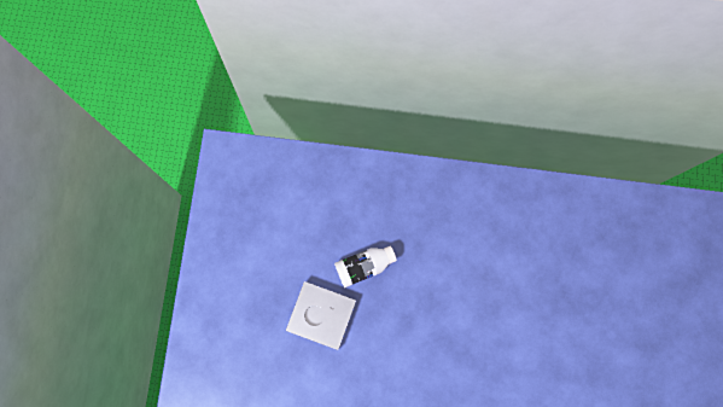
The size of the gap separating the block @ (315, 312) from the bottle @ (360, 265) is 1.4 cm.
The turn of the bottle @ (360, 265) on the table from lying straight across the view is 23°.
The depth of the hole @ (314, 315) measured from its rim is 1.0 cm.
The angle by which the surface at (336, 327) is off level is 0°.
